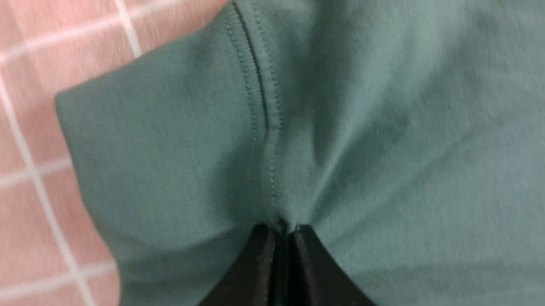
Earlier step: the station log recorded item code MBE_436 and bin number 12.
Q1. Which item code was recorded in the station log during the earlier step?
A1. MBE_436

Q2. The spot at pixel column 149, row 208 — depth, in metres? Leave out the unit.
A2. 0.13

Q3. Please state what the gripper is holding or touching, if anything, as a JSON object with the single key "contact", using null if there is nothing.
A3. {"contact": "green fabric"}

Q4. Compute the depth of the spot at pixel column 462, row 199 in camera coordinates. Give it in metres. Leave out the unit.
A4. 0.13

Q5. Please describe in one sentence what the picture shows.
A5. The dark tips of a gripper meet a piece of green fabric with a stitched seam, which lies on a pinkish surface marked with pale lines.

Q6. How far does the camera sit from the spot at column 162, row 140, in metres? Leave out the unit.
A6. 0.13

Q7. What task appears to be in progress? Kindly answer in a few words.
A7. Handling or folding a piece of fabric

Q8. distance between the spot at column 162, row 140 and the spot at pixel column 112, row 199, in metres? Leave out the unit.
A8. 0.03

